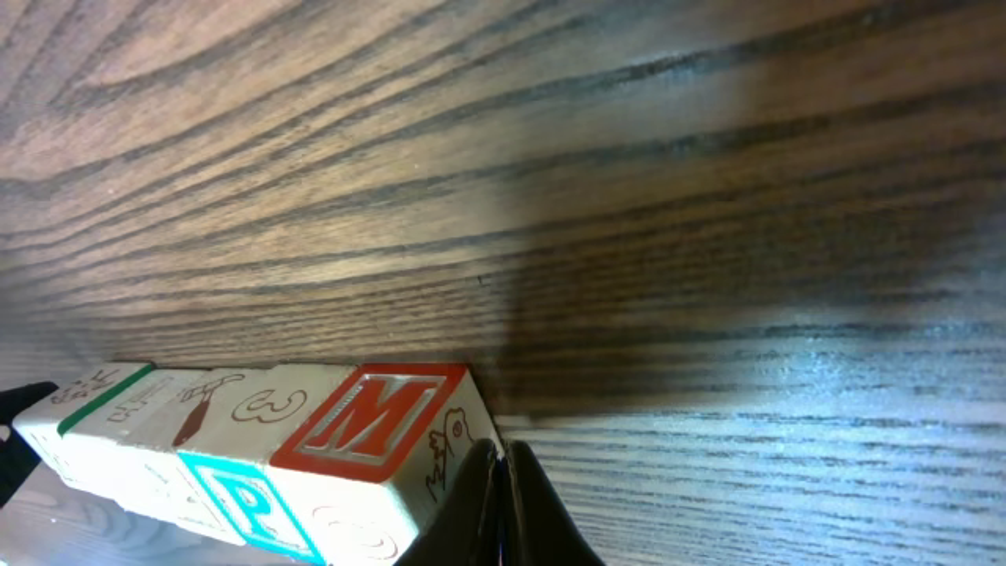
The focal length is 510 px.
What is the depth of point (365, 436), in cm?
9.2
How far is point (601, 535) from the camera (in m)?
0.11
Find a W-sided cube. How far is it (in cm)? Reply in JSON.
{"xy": [362, 470], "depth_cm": 8.3}
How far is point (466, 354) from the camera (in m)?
0.10
